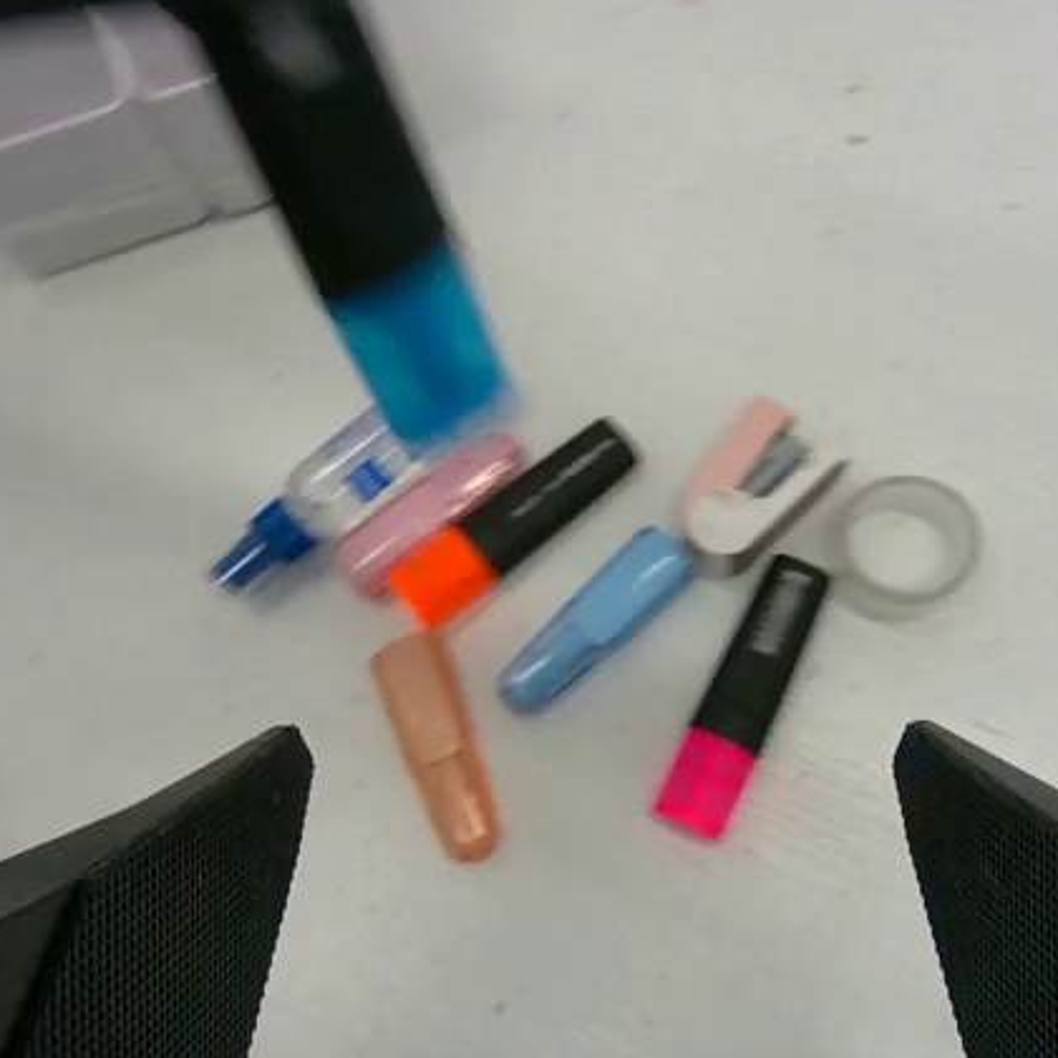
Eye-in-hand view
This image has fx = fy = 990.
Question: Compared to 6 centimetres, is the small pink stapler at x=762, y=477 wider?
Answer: No.

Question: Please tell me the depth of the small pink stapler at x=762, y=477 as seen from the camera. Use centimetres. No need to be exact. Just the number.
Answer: 36

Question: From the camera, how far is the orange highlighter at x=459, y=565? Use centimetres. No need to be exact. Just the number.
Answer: 37

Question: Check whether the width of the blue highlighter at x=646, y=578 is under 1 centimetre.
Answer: No.

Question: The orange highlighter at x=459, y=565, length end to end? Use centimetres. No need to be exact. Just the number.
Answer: 10

